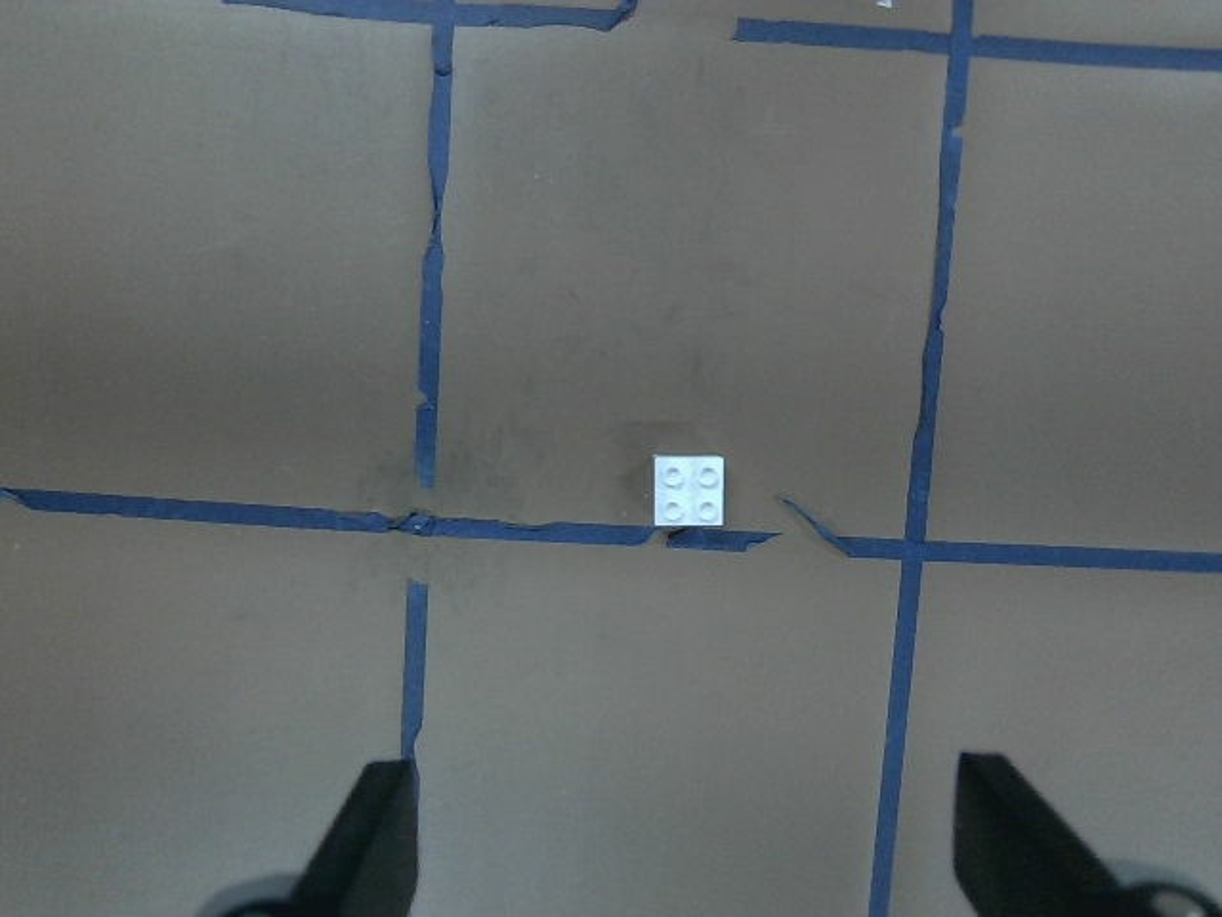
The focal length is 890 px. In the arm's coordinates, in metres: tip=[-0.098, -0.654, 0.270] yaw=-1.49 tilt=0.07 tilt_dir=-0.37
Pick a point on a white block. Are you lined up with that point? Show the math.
White block: pixel (690, 482)
Spot straight below the gripper: (628, 556)
Offset right in the picture ~ 0.028 m
Offset up in the picture ~ 0.037 m
Picture right, in the arm's axes = (cos(yaw), sin(yaw)) = (cos(-1.49), sin(-1.49)) = (0.081, -0.997)
Picture up, in the arm's axes = (-sin(yaw), cos(yaw)) = (0.997, 0.081)
Move = offset right * picture right + offset up * picture up = 0.028 * (0.081, -0.997) + 0.037 * (0.997, 0.081) = (0.039, -0.025) m
New position = tip + move = (-0.098, -0.654) + (0.039, -0.025) = (-0.059, -0.679) m
Distance to move = sqrt(0.039**2 + (-0.025)**2) = 0.046 m
Lined up (within 0.02 m)? 0.046 >= 0.02, so no
